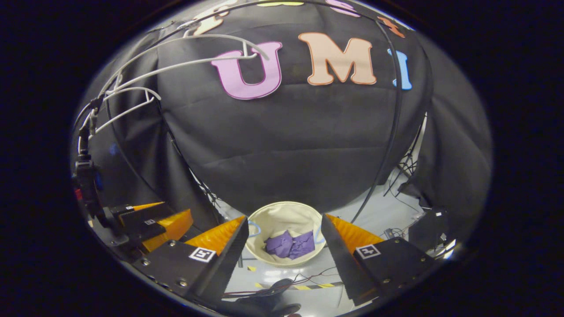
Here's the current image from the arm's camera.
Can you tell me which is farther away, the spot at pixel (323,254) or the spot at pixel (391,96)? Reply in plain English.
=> The spot at pixel (323,254) is deeper.
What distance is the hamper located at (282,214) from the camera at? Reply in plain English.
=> It's about 0.710 m away.
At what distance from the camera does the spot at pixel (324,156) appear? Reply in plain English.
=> Depth: 0.681 m.
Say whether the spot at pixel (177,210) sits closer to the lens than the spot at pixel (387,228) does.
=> Yes.
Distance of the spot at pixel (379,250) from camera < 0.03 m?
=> No.
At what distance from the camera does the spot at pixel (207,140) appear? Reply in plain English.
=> Somewhere near 0.566 m.
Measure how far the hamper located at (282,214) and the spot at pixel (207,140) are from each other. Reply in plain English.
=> It's about 0.559 m.
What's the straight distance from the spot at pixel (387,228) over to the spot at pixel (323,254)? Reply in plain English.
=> approx 0.567 m
